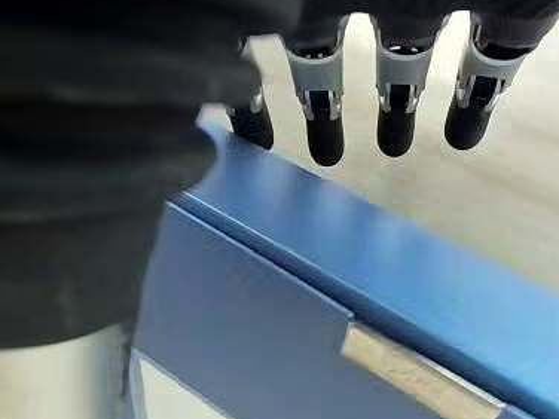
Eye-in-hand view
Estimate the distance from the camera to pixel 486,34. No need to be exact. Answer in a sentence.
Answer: I'd estimate 11 cm.
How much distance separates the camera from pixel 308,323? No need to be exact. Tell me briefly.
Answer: About 10 cm from the camera.
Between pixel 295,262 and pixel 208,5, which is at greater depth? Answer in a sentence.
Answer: Pixel 295,262 is deeper.
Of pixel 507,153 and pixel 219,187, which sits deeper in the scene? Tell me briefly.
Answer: Pixel 507,153, I'd say.
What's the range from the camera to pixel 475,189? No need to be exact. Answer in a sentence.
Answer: That's 23 cm.
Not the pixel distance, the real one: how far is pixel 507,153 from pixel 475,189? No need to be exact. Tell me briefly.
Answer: 2 cm or so.
